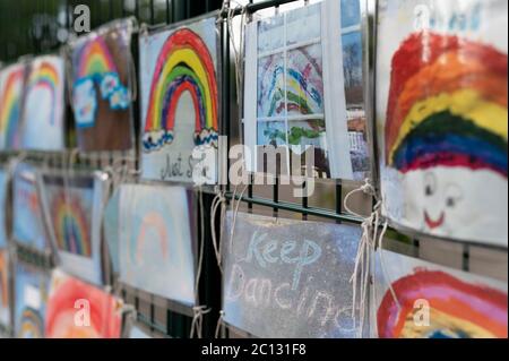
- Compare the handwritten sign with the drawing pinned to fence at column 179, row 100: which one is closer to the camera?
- the handwritten sign
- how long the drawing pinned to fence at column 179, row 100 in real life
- 28 cm
